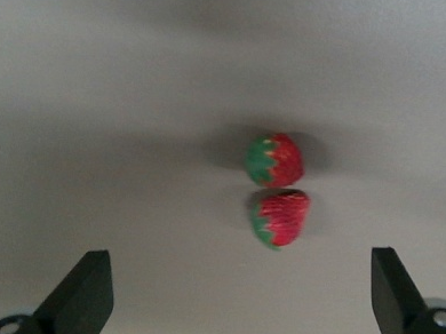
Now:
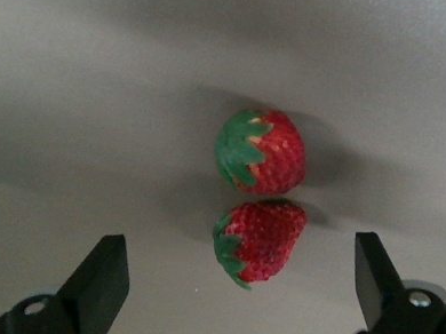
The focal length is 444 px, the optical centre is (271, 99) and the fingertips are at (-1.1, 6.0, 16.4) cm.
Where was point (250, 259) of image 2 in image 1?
[276, 231]
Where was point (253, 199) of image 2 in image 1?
[273, 191]
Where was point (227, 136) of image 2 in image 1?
[250, 153]
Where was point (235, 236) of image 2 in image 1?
[263, 217]
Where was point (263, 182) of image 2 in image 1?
[278, 178]
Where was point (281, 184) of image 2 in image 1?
[290, 178]
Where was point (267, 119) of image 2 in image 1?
[275, 140]
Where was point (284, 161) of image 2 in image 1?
[289, 164]
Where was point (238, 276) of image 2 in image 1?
[270, 243]
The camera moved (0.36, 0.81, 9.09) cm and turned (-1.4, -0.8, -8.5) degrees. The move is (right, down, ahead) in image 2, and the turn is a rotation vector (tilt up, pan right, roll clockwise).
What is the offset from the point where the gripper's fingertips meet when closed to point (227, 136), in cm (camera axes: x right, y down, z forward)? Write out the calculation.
Same point in image 1: (250, 153)
Lens distortion: small
Without the rotation = (250, 153) rotated by (1.4, 0.8, 8.5) degrees = (249, 139)
Parallax in x = 249 − 227 = 22 px
Pixels from centre = 249 − 271 = -22 px
Depth = (focal length × move right − pixels from centre × move ahead) ÷ parallax = (444 × 0.36 − (-22) × 9.09) ÷ 22 = (159.84 − (-199.98)) ÷ 22 = 359.82 ÷ 22 = 16.4 cm
Right of the camera = (x − centre x) × depth ÷ focal length = (227 − 271) × 16.4 ÷ 444 = -1.6 cm
Down from the camera = (y − centre y) × depth ÷ focal length = (136 − 99) × 16.4 ÷ 444 = 1.4 cm
From the fingertips = (right, down, depth) − fingertips = (-1.6, 1.4, 16.4) − (-1.1, 6.0, 16.4) = (-0.5, -4.6, 0.0) cm
Would the fingertips close on that exact spot? no
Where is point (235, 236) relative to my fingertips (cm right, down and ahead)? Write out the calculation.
Same point in image 1: (263, 217)
Lens distortion: small
Without the rotation = (263, 217) rotated by (1.4, 0.8, 8.5) degrees = (253, 203)
Parallax in y = 203 − 236 = -33 px
Pixels from centre = 203 − 99 = 104 px
Depth = (focal length × move down − pixels from centre × move ahead) ÷ parallax = (444 × 0.81 − 104 × 9.09) ÷ (-33) = (359.64 − 945.36) ÷ (-33) = -585.72 ÷ (-33) = 17.7 cm
Right of the camera = (x − centre x) × depth ÷ focal length = (235 − 271) × 17.7 ÷ 444 = -1.4 cm
Down from the camera = (y − centre y) × depth ÷ focal length = (236 − 99) × 17.7 ÷ 444 = 5.5 cm
From the fingertips = (right, down, depth) − fingertips = (-1.4, 5.5, 17.7) − (-1.1, 6.0, 16.4) = (-0.3, -0.5, 1.3) cm
Would the fingertips close on that exact spot? maybe
